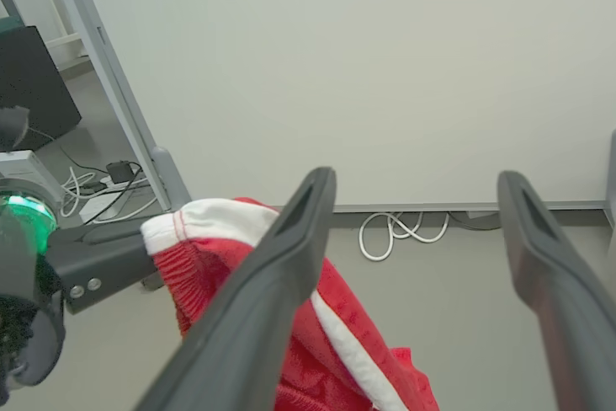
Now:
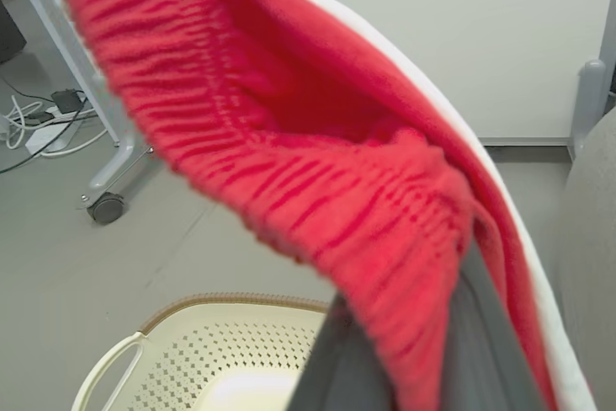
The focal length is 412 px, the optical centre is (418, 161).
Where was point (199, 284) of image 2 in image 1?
hidden
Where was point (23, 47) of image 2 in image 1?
[79, 122]
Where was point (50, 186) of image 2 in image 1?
hidden
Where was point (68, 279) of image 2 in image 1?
[116, 343]
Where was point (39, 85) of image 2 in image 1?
[92, 157]
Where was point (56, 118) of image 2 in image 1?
[109, 188]
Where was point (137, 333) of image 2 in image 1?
hidden
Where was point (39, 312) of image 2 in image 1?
[87, 376]
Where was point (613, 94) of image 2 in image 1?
out of view
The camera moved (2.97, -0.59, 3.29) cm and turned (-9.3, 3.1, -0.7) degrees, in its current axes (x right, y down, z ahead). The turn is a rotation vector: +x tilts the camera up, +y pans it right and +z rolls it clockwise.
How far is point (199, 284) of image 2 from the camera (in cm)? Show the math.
In image 1: hidden, so can't triangulate
Depth ≈ 69.1 cm
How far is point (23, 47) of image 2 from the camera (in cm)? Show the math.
In image 1: (79, 122)
Lens distortion: too large to triangulate
Depth ≈ 171.8 cm
